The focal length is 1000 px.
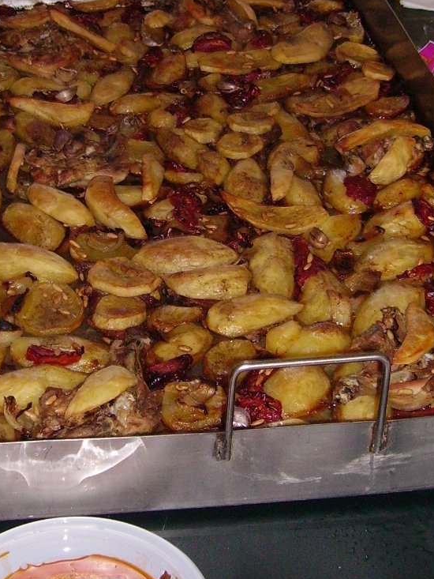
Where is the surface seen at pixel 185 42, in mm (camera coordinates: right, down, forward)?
(-85, -661, 2648)

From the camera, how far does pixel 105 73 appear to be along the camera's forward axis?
2.58m

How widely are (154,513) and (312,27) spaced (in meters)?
1.62

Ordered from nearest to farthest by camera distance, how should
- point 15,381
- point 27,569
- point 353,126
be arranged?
1. point 27,569
2. point 15,381
3. point 353,126

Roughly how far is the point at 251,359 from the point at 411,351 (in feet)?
0.97

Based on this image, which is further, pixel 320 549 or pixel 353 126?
pixel 353 126

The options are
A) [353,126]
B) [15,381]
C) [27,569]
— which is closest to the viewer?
[27,569]

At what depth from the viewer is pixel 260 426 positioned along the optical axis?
1.49m

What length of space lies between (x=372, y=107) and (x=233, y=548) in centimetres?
133

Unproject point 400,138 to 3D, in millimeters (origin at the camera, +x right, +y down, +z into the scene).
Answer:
(409, -336, 2206)

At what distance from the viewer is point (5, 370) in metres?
1.69

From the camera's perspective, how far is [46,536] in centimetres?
139

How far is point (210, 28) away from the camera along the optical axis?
2694 millimetres

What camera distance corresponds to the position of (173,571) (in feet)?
4.43

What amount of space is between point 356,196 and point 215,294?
0.48m

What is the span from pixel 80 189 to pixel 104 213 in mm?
163

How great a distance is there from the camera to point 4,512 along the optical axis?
4.65 ft

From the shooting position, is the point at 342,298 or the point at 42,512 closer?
the point at 42,512

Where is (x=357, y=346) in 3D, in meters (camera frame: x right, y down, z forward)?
(0.24, 0.10, 1.70)

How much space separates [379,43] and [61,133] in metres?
0.93

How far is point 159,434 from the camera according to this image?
1.35 metres

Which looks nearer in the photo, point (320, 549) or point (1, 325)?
point (320, 549)

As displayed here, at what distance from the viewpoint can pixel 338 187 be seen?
7.05ft
